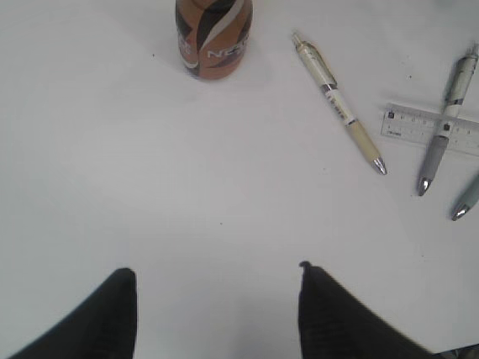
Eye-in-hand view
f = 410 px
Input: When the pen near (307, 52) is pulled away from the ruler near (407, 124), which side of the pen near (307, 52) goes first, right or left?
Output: Left
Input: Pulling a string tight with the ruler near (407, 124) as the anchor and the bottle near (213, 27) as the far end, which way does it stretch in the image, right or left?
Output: Left
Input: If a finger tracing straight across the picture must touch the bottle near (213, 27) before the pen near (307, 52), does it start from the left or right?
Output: Left
